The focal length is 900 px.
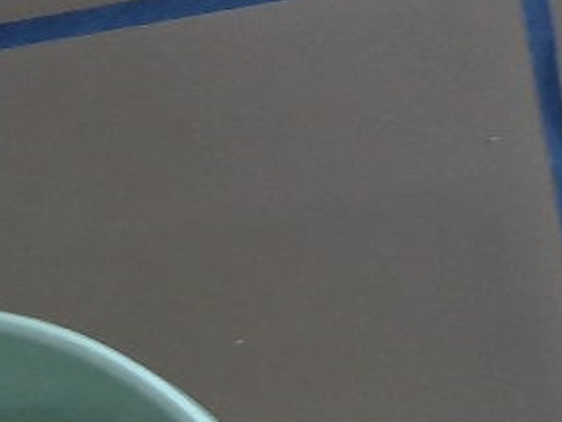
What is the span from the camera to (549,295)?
0.307 metres

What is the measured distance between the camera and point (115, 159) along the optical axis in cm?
32.4

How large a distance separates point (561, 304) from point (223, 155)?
128 millimetres

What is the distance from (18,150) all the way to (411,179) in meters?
0.143

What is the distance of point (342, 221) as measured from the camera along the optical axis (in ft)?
1.036

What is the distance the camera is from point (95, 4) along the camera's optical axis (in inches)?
13.09

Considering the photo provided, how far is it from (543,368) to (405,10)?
13.4 cm

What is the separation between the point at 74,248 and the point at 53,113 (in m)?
0.051

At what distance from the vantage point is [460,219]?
31.3cm

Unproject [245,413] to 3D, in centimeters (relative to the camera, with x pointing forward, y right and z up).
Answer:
(30.9, -1.2, -7.0)

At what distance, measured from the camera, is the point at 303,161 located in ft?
1.048

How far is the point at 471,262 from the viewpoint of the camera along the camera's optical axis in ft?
1.019

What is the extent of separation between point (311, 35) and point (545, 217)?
10.5 cm

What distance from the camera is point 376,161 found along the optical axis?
31.8cm

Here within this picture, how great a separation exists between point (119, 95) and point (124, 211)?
4.3 cm

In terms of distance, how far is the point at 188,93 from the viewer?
325 millimetres

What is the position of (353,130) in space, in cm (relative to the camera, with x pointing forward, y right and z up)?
(32.0, 2.6, 2.9)

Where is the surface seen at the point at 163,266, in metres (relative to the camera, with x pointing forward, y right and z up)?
(0.318, -0.042, -0.020)

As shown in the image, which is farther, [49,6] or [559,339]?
[49,6]

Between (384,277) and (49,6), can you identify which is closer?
(384,277)

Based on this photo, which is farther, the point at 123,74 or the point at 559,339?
the point at 123,74
